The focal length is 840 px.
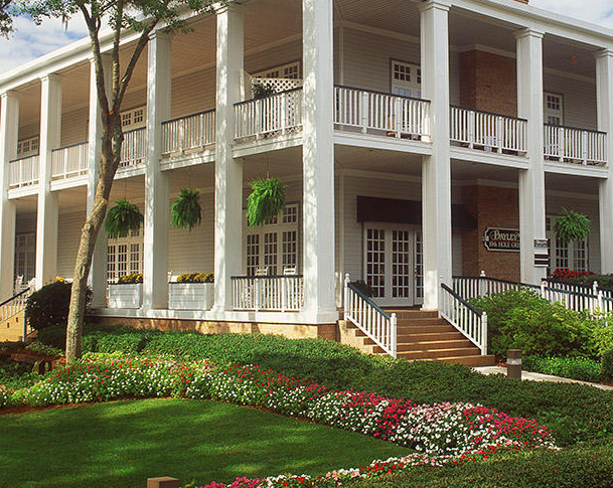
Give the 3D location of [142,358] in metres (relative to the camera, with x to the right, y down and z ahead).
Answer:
(-2.95, 2.07, 16.10)

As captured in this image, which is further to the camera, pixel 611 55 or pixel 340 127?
pixel 611 55

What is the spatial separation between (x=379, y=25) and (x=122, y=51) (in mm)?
7144

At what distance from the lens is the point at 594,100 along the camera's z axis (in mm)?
25833

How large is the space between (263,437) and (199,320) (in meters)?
8.44

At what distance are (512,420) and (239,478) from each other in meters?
3.38

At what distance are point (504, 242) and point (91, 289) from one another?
35.7ft

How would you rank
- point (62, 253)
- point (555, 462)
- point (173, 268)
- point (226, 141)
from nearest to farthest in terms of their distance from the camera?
point (555, 462) < point (226, 141) < point (173, 268) < point (62, 253)

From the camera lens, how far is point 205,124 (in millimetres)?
19649

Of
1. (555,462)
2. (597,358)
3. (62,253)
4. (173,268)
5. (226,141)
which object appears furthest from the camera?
(62,253)

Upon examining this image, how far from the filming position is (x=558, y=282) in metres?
19.4

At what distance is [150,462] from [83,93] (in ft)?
69.2

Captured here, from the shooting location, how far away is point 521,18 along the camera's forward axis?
1921cm

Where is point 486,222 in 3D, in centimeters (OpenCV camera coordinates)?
(478, -56, 2197)

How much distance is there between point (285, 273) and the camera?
67.2 ft

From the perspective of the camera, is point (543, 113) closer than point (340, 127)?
No

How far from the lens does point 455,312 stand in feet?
56.4

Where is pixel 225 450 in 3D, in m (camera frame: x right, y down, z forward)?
(-0.92, 2.42, 10.34)

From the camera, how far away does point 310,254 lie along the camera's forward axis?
16005mm

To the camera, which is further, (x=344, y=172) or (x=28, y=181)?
(x=28, y=181)

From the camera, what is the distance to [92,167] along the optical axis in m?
23.4

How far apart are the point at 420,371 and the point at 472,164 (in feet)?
28.2

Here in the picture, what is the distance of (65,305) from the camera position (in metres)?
22.5
